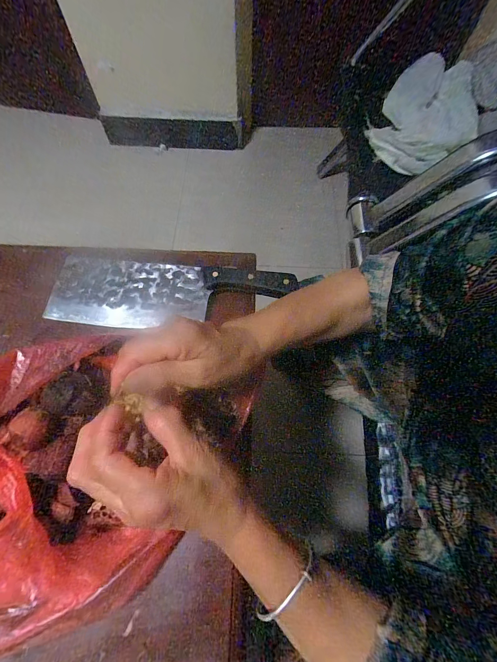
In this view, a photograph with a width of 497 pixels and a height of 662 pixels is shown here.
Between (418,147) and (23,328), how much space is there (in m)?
0.813

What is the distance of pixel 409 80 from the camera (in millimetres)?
801

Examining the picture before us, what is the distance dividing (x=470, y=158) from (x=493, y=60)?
1.514ft

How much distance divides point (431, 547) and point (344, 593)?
184mm

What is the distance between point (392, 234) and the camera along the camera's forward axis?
0.562 m

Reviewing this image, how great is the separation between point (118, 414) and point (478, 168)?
0.622 m

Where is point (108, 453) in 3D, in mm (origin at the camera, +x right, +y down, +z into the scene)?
(-90, 79, 192)

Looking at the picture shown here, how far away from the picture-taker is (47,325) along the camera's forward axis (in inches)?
14.31

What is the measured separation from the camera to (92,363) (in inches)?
11.98

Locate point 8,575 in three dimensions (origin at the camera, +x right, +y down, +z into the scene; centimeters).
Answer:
(-15.7, 16.1, 19.6)

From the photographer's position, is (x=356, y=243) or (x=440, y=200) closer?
(x=440, y=200)

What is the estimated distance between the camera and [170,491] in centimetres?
19.0

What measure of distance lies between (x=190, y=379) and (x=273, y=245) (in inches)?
37.47

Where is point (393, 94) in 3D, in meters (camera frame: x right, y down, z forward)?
(0.374, -0.612, 0.773)

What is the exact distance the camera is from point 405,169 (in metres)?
0.680

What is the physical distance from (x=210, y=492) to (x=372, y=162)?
765 mm

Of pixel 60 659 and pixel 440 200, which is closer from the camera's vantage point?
pixel 60 659

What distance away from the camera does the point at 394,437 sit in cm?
45.2

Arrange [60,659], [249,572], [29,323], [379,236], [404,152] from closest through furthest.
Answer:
1. [249,572]
2. [60,659]
3. [29,323]
4. [379,236]
5. [404,152]

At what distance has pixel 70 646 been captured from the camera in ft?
0.810

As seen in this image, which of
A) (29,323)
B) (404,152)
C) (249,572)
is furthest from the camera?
(404,152)

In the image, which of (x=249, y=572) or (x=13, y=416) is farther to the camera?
(x=13, y=416)

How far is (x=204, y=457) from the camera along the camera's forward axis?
0.692ft
